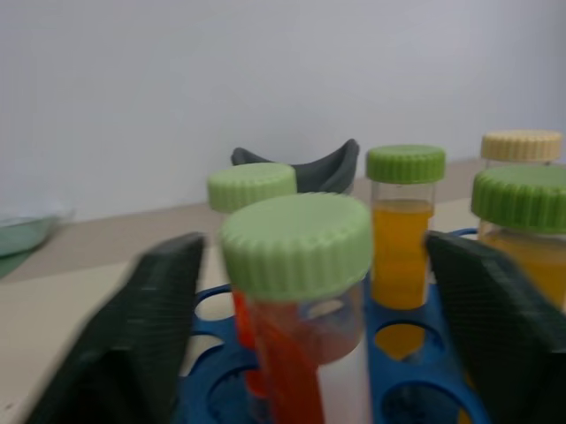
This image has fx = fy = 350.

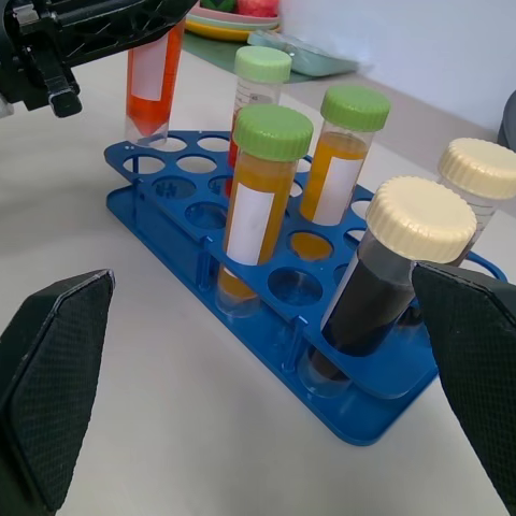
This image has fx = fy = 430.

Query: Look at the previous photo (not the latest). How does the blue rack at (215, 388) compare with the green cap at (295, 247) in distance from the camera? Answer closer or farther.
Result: Farther.
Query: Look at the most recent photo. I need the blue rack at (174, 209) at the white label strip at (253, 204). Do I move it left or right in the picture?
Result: Right.
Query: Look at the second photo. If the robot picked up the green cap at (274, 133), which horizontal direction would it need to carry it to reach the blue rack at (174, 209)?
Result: Left.
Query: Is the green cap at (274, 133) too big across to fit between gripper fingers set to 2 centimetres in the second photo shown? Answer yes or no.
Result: Yes.
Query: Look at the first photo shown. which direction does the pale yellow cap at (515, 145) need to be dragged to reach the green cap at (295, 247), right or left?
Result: Left.
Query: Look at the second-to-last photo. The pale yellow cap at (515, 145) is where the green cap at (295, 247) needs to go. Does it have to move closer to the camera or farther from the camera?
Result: Farther.
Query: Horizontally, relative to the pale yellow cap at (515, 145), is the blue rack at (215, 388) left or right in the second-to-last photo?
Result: Left.
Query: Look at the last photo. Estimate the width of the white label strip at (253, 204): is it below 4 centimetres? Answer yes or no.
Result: Yes.
